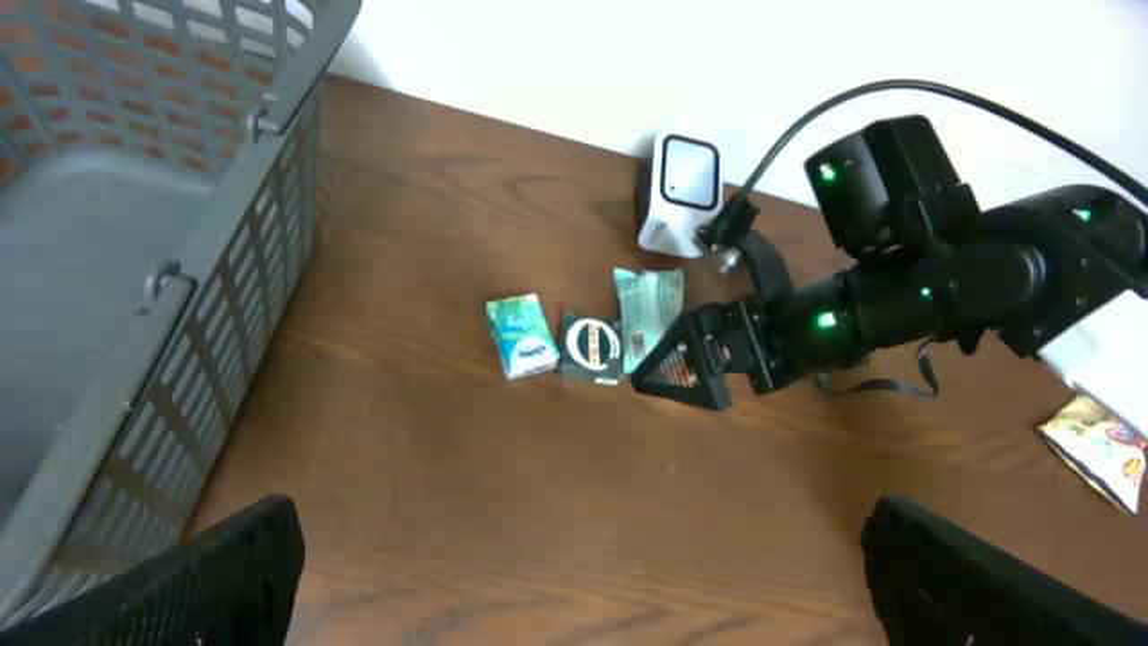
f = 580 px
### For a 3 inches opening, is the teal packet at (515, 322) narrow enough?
Yes.

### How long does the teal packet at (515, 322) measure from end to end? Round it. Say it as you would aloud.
Three inches.

